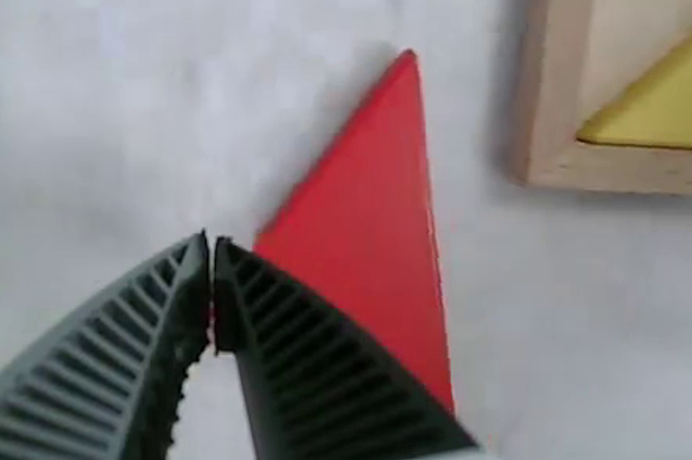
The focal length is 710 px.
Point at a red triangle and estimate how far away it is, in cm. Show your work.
Pixel: (353, 233)
Endpoints: (255, 247), (433, 229)
Size in pixels = sqrt((433 - 255)**2 + (247 - 229)**2) = 179 px
Real size ~ 3.5 cm
Depth = focal length * real size / size in pixels = 710 * 3.5 / 179 = 13.9 cm
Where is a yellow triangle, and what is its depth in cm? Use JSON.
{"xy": [691, 102], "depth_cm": 14.3}
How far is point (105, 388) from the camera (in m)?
0.091
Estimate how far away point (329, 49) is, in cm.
14.2
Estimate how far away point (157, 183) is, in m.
0.144
